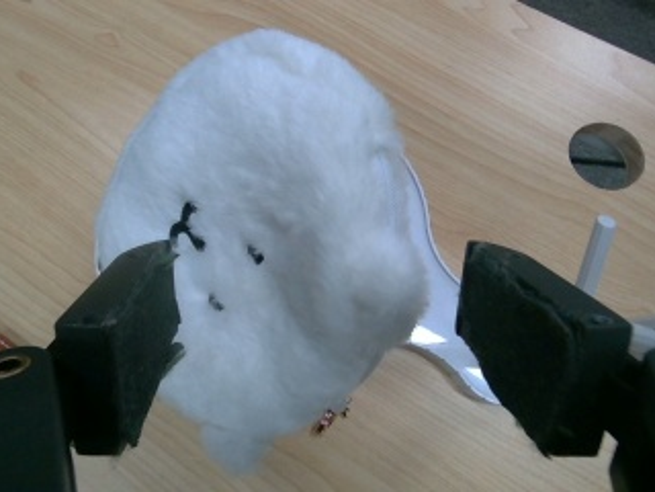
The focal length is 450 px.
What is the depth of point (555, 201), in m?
0.292
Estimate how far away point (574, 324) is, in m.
0.066
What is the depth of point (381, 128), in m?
0.125
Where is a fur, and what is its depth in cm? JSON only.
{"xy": [265, 142], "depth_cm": 13.3}
